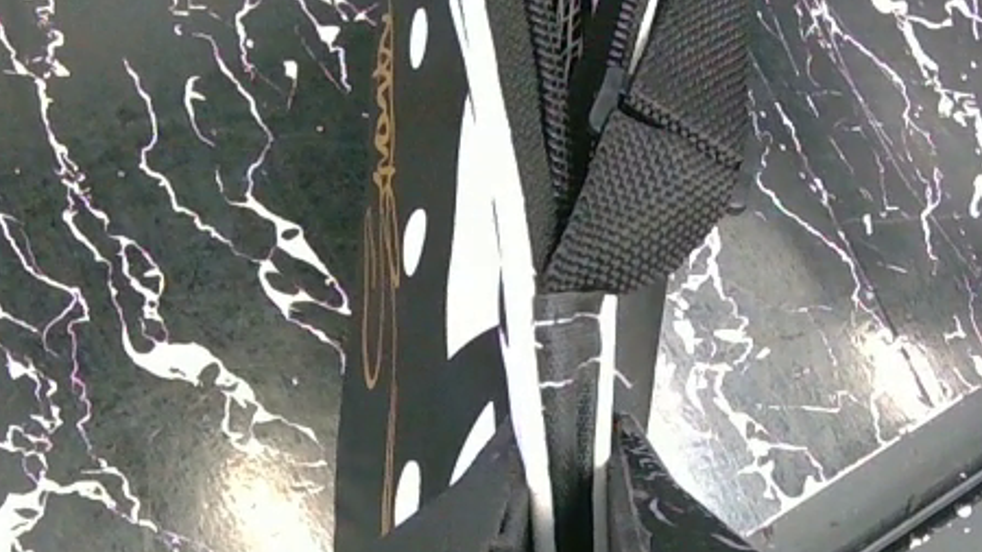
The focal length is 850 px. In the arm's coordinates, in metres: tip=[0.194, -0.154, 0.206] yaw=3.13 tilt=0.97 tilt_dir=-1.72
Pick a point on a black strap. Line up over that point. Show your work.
Black strap: pixel (673, 147)
Going straight down, the gripper lands at: (570, 428)
Error right in the picture ~ 0.010 m
Error up in the picture ~ 0.044 m
Picture right, in the arm's axes = (cos(yaw), sin(yaw)) = (cos(3.13), sin(3.13)) = (-1.000, 0.012)
Picture up, in the arm's axes = (-sin(yaw), cos(yaw)) = (-0.012, -1.000)
Move = error right * picture right + error up * picture up = 0.010 * (-1.000, 0.012) + 0.044 * (-0.012, -1.000) = (-0.011, -0.044) m
Target = tip + move = (0.194, -0.154) + (-0.011, -0.044) = (0.183, -0.198) m
Distance to move = sqrt((-0.011)**2 + (-0.044)**2) = 0.045 m
Lined up before the move (within 0.02 m)? 0.045 >= 0.02, so no
